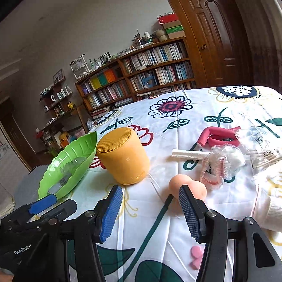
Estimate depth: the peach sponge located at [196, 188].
13.5 cm
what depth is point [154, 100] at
50.5 cm
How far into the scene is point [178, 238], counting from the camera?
12.3 cm
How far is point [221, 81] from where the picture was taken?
135.6 cm
